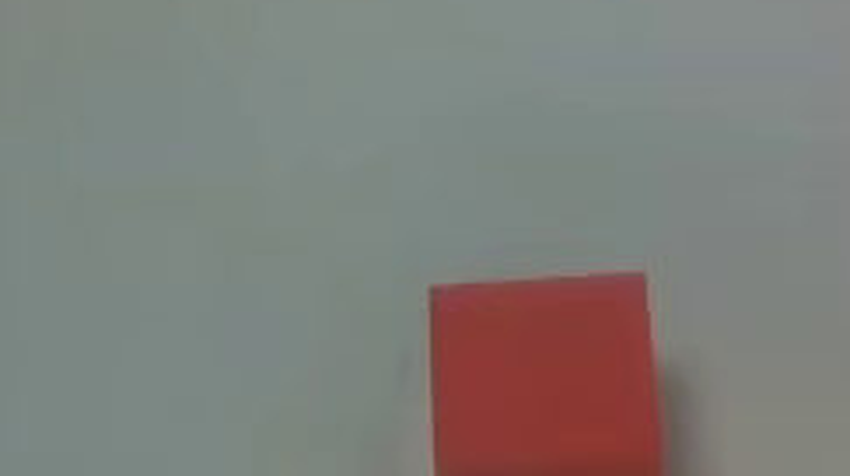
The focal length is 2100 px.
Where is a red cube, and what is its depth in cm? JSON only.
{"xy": [543, 421], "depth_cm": 33.9}
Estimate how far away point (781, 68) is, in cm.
43.1
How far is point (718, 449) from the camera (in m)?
0.375
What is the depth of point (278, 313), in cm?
40.8
